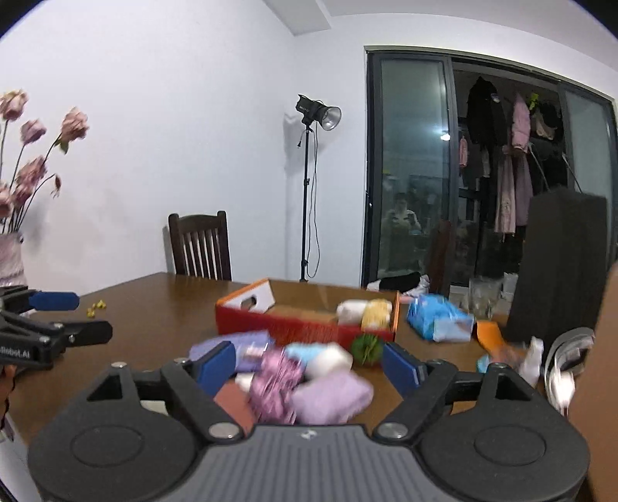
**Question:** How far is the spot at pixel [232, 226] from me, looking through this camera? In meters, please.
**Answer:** 1.496 m, roughly.

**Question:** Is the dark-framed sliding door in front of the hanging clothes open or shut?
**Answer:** partly open

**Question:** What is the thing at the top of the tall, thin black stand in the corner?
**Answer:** a lamp

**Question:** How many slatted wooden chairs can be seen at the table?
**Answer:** There is one slatted wooden chair.

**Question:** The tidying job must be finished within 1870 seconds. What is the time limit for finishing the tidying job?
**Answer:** 1870 seconds

